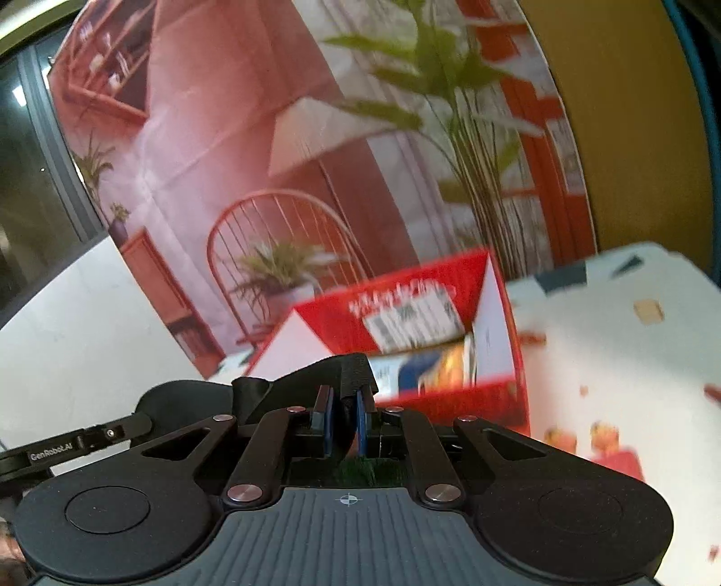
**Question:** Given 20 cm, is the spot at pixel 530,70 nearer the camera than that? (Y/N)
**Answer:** N.

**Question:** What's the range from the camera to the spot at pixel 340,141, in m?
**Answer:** 0.606 m.

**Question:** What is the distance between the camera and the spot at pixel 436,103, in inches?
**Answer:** 20.4 in.

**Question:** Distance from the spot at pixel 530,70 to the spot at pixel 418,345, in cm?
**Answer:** 54.3 cm.

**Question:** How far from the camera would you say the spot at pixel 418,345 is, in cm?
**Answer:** 48.8 cm.

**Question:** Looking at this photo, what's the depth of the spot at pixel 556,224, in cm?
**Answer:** 57.0 cm.

